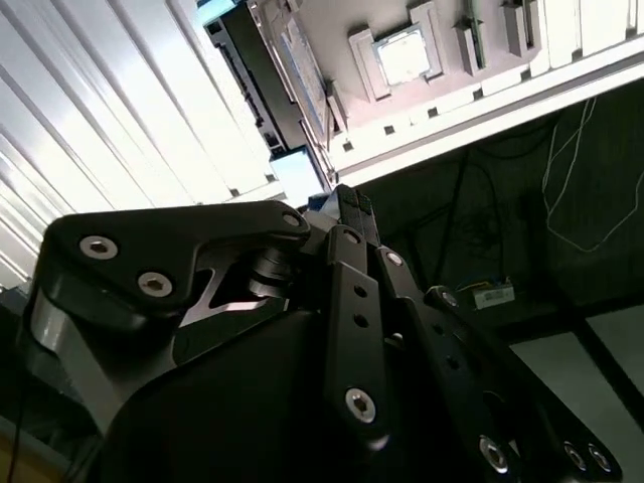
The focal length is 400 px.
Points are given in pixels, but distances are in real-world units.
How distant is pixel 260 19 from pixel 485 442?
0.176 metres

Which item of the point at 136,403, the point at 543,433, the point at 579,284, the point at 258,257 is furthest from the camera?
the point at 579,284

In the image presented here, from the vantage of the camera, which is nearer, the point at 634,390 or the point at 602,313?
the point at 634,390

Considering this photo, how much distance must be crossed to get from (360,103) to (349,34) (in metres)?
0.054

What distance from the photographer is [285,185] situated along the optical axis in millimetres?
210

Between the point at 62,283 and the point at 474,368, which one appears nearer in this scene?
the point at 62,283

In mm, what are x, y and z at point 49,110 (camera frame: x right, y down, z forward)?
(-237, -114, 345)

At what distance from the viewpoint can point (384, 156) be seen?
1.216 feet

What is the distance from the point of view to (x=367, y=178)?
383 mm

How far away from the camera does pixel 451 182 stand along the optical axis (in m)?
1.307

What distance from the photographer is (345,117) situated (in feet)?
1.102

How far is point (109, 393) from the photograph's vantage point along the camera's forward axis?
6.4 cm

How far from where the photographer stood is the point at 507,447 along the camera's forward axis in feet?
0.230

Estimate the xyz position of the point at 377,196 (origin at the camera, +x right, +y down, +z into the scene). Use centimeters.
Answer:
(19.1, -14.4, 133.8)

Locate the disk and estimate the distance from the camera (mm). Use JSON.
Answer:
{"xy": [264, 75], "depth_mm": 181}

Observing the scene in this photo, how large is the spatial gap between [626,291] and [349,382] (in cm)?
199.0

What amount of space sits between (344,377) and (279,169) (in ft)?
0.498

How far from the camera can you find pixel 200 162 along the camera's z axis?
1.229ft
